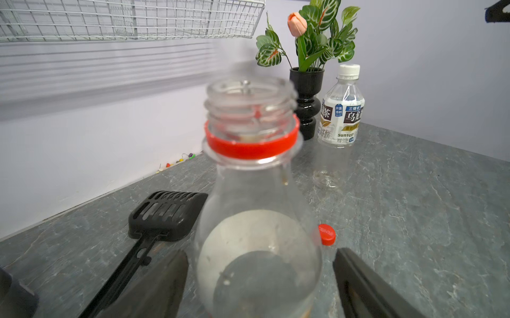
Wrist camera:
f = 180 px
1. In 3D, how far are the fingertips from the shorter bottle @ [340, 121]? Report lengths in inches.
10.4 inches
